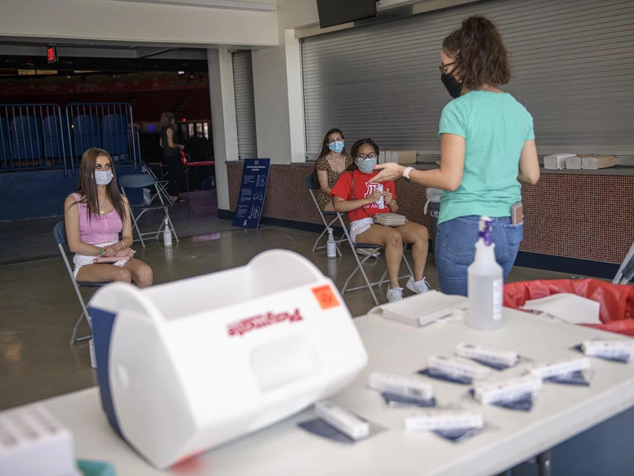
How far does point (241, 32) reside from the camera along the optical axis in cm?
802

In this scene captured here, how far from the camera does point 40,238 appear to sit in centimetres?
879

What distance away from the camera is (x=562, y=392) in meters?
1.40

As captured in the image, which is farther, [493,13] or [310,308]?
[493,13]

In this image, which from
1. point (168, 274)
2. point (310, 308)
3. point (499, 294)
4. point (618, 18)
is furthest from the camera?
point (168, 274)

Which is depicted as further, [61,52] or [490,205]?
[61,52]

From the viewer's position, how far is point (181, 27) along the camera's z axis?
7620 mm

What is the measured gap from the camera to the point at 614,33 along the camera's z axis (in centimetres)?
516

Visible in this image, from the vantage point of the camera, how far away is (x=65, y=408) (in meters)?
1.47

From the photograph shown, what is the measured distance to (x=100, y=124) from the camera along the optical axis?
13.3 metres

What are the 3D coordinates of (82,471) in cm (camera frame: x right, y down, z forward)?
(-36, 36, 107)

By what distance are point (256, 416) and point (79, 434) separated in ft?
1.31

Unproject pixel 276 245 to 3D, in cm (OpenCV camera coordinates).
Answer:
(-44, 8, 752)

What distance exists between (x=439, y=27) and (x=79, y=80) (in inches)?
566

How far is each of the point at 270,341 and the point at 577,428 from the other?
641mm

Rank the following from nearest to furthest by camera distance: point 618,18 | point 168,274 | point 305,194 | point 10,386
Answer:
point 10,386 → point 618,18 → point 168,274 → point 305,194

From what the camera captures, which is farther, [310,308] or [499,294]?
[499,294]

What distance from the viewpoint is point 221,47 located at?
8.36 metres

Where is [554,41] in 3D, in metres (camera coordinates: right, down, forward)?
(1.93, -1.60, 5.56)

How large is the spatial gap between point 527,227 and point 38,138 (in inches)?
342

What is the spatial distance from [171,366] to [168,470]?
221mm

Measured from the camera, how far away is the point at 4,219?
10.7 meters

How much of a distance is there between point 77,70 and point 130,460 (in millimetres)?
14738
